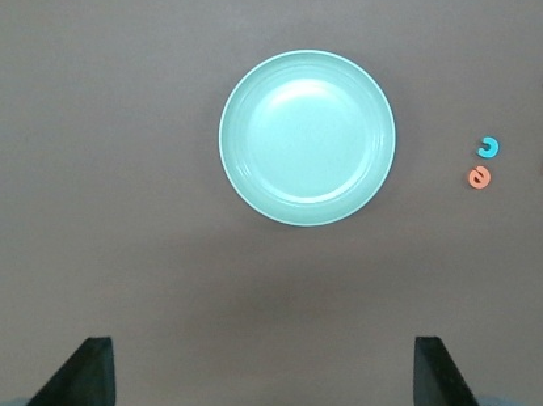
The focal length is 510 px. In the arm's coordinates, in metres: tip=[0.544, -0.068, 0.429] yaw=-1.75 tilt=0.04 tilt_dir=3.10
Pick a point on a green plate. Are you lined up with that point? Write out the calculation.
Green plate: pixel (307, 136)
Where the gripper would land: (287, 161)
Gap right in the picture ≈ 0.024 m
Gap up in the picture ≈ 0.028 m
Picture right, in the arm's axes = (cos(yaw), sin(yaw)) = (cos(-1.75), sin(-1.75)) = (-0.178, -0.984)
Picture up, in the arm's axes = (-sin(yaw), cos(yaw)) = (0.984, -0.178)
Move = gap right × picture right + gap up × picture up = 0.024 × (-0.178, -0.984) + 0.028 × (0.984, -0.178) = (0.023, -0.029) m
New position = tip + move = (0.544, -0.068) + (0.023, -0.029) = (0.567, -0.097) m
Distance to move = √(0.023² + (-0.029)²) = 0.037 m
Lined up (within 0.02 m)? 0.037 ≥ 0.02, so no
